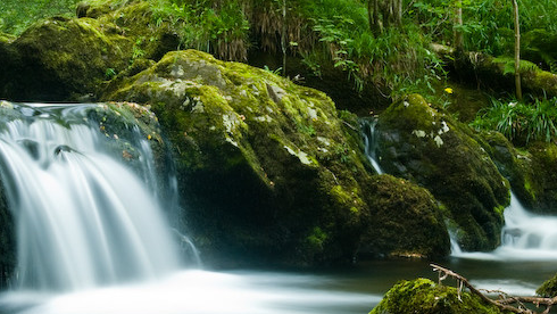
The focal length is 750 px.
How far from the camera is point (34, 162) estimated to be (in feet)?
22.4

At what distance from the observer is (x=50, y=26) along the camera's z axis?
9.98 m

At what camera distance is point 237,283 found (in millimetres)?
6957

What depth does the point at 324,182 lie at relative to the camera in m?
7.91

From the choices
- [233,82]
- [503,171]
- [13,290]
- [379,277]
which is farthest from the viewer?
[503,171]

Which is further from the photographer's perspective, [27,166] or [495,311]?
[27,166]

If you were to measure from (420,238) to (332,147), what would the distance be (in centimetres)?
144

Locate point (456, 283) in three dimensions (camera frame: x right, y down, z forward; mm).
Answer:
(1622, 1156, 6739)

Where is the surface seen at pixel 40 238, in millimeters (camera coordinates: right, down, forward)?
(-1969, 674, 6375)

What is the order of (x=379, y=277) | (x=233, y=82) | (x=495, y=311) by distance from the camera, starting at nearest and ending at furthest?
(x=495, y=311) → (x=379, y=277) → (x=233, y=82)

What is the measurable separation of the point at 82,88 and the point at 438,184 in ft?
15.7

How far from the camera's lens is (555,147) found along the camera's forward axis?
437 inches

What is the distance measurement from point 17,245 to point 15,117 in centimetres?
163

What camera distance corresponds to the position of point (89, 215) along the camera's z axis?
6852mm

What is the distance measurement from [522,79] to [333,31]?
3349 mm

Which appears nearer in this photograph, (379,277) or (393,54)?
(379,277)

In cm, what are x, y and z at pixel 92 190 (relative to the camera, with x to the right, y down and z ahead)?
(-170, 31, 700)

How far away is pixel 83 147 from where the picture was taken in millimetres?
7435

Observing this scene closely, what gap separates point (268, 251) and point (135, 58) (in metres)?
4.23

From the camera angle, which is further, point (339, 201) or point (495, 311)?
point (339, 201)

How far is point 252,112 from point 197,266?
1.79 meters

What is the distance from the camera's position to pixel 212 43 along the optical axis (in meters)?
10.9

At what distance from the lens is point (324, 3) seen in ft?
38.5
